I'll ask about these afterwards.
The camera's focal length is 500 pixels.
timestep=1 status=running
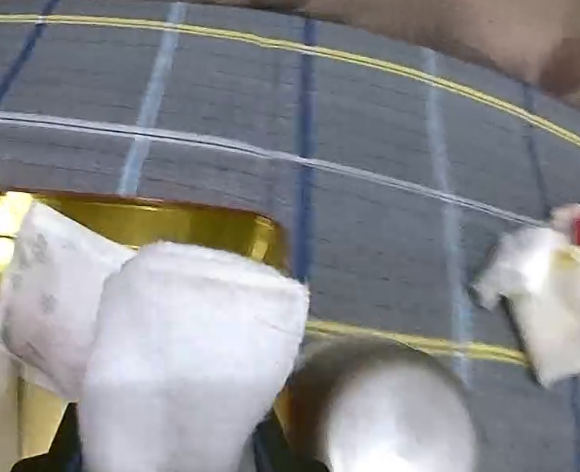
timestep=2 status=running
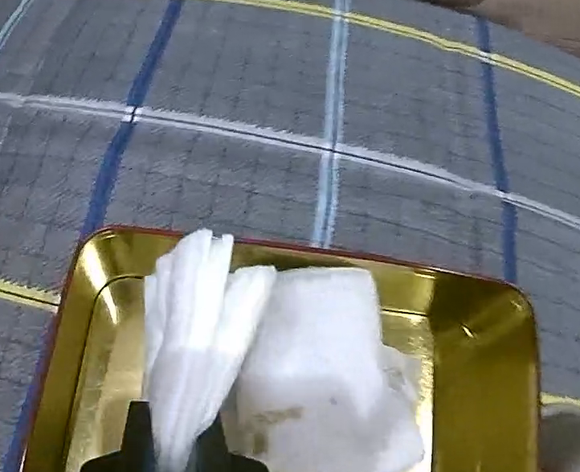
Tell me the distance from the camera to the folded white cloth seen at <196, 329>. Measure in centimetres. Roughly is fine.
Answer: 12 centimeters
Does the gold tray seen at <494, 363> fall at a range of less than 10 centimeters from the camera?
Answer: No
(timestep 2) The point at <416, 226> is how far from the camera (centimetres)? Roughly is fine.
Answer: 24 centimeters
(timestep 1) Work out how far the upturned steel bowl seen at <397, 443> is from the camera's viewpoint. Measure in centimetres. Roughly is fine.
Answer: 19 centimeters
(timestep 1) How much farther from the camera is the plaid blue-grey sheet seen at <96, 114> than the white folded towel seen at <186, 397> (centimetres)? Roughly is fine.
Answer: 20 centimeters
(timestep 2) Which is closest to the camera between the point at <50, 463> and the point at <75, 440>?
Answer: The point at <50, 463>
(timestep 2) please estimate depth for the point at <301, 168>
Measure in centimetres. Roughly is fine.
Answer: 24 centimeters
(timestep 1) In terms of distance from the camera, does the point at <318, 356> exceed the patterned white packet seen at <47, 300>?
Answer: Yes
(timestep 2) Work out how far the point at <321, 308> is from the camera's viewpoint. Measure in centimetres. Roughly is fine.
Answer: 16 centimeters
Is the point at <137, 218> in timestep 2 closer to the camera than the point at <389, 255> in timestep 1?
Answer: Yes
